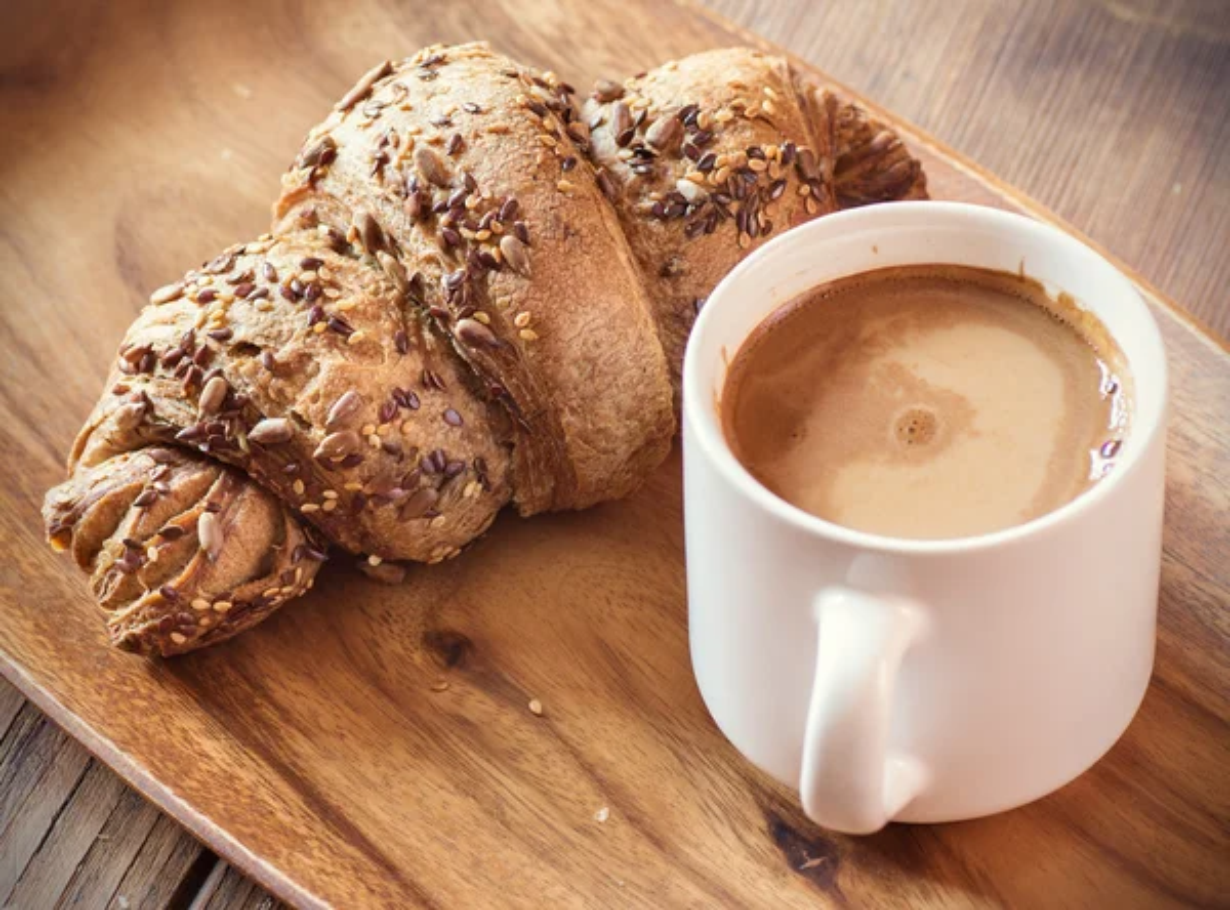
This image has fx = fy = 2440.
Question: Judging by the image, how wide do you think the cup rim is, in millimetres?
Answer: 81

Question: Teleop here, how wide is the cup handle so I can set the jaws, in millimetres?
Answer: 13

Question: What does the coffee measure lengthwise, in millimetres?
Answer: 71

